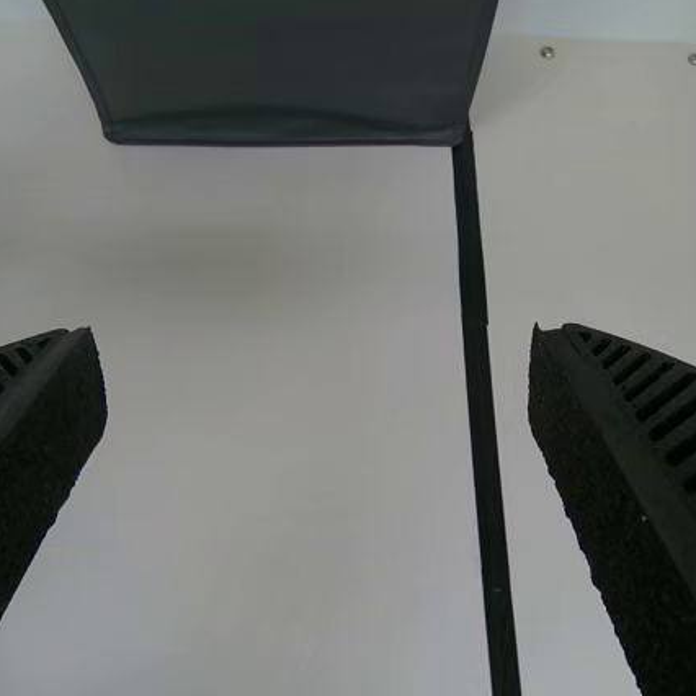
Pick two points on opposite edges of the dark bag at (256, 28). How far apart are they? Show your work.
Physical span ≈ 28.9 cm
Edge pixels: (59, 28), (489, 28)
Span in the image = 489 - 59 = 430 px
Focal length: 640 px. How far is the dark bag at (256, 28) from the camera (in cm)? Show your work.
Distance = focal length * physical span / span in the image = 640 * 28.9 / 430 = 43.0 cm
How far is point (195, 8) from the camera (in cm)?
40.2
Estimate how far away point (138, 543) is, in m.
0.397
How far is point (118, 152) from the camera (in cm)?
52.0
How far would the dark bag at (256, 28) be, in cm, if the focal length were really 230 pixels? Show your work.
Distance = focal length * physical span / span in the image = 230 * 28.9 / 430 = 15.5 cm
